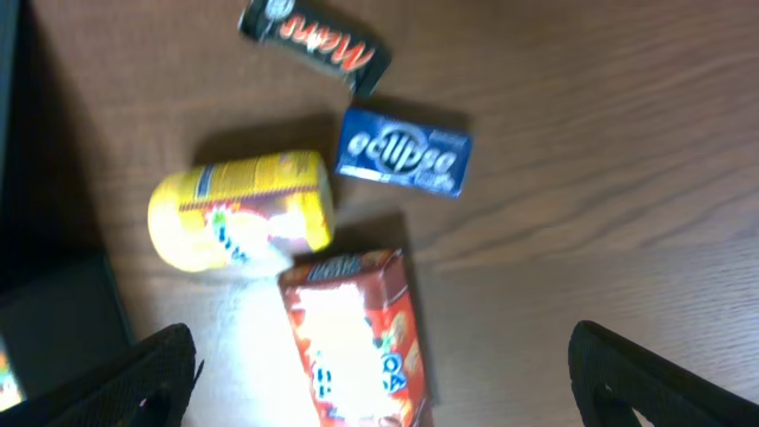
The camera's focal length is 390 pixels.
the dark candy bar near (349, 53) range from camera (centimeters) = 22
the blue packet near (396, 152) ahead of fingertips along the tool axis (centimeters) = 15
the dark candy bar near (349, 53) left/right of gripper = left
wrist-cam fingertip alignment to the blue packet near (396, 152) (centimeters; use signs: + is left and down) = [-1, -1]
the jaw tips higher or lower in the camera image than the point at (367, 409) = higher
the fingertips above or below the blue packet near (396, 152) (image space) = below
